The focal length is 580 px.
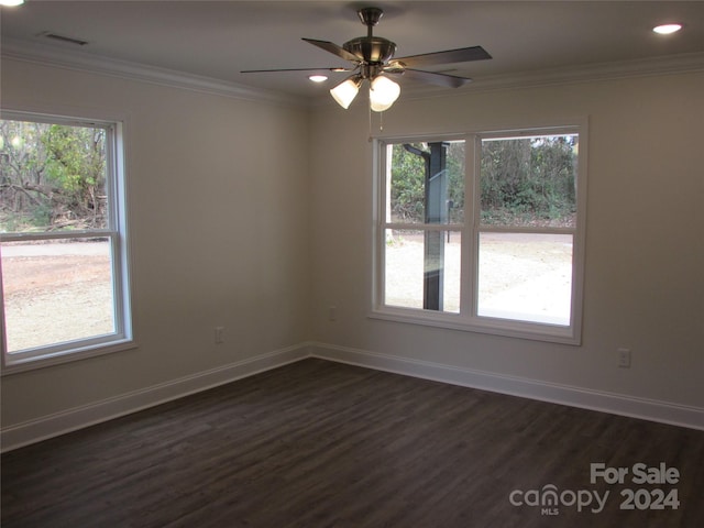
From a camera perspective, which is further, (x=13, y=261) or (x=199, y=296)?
(x=199, y=296)

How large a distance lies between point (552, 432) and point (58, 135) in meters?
3.81

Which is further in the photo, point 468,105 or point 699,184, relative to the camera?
point 468,105

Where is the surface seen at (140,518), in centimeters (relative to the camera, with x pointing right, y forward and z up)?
(-103, 280, -124)

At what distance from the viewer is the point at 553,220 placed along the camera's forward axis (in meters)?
4.46

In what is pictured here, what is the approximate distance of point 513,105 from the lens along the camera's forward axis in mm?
4457

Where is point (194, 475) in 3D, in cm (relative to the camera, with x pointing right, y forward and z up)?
(-89, 324, -119)

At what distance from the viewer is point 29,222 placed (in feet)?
12.1

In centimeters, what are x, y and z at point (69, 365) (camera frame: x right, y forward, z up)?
(-188, 385, -68)

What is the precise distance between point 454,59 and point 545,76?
187 cm

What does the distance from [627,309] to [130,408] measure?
3.65 m

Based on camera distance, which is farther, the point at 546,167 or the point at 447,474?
the point at 546,167

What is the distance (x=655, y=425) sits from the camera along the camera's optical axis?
13.0ft

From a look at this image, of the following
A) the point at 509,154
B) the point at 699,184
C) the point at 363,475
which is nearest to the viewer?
the point at 363,475

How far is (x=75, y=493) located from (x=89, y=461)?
1.23ft

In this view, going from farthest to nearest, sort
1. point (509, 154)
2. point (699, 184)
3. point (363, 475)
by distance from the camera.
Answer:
point (509, 154) → point (699, 184) → point (363, 475)

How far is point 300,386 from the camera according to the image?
4.79 metres

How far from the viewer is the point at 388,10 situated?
291 cm

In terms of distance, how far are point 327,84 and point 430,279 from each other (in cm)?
189

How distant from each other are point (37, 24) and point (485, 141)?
322 centimetres

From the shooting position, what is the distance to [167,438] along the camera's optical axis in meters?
3.74

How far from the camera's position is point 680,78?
151 inches

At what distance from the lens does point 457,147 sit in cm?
484
